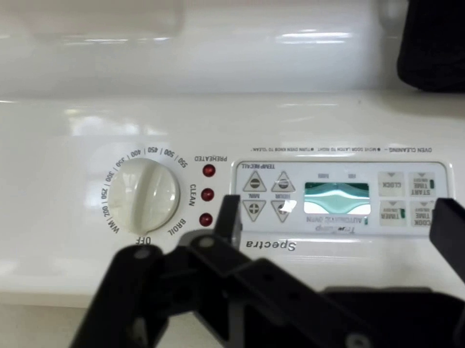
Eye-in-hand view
What would the stove button display measure tip to tip?

0.044 meters

How wide should I open the fingers to get around the stove button display?

0.022 meters

Compute the depth of the white backguard in camera coordinates.

0.261 meters

how far between the stove button display near (342, 198) and the white backguard near (266, 125)

0.076 meters

Camera-to-stove button display range?

0.246 meters

